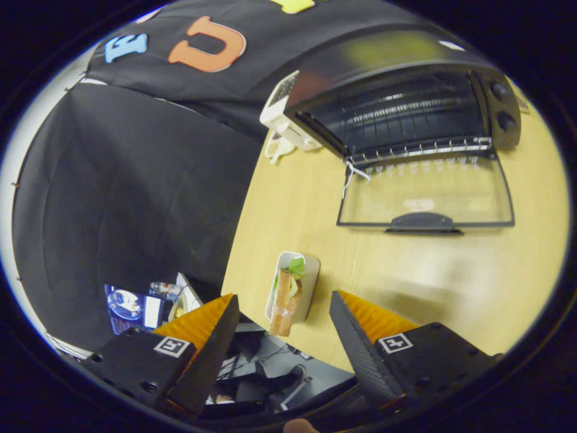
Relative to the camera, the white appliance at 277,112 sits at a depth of 323 millimeters.
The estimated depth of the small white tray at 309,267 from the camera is 317 millimeters.
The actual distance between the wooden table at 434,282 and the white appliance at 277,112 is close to 421 millimeters.
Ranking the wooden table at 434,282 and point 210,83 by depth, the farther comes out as point 210,83.
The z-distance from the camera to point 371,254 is 281 millimeters.
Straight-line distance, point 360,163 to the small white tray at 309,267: 227 millimeters.
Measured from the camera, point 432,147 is 219 millimeters away.
